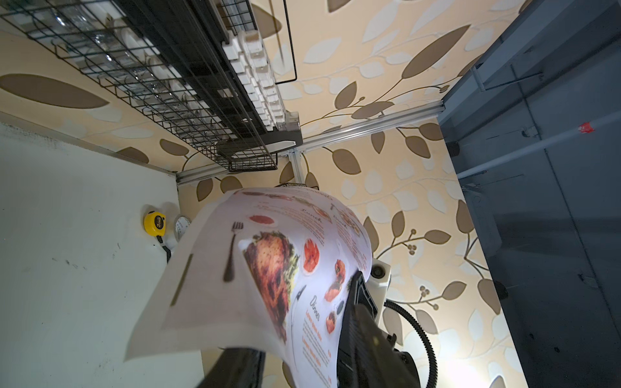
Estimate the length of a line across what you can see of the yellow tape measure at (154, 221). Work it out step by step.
Actual size: about 6.2 cm
Edge pixels: (154, 211), (154, 236)
Apparent size = 236 - 211 = 25 px
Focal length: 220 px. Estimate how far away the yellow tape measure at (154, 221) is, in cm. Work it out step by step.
Distance from the camera = focal length * actual size / apparent size = 220 * 6.2 / 25 = 54.6 cm
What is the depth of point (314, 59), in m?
0.42
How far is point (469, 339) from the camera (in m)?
0.67
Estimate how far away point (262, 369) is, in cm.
9.5
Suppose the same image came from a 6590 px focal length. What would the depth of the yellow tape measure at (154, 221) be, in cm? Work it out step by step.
Distance from the camera = focal length * actual size / apparent size = 6590 * 6.2 / 25 = 1634.3 cm
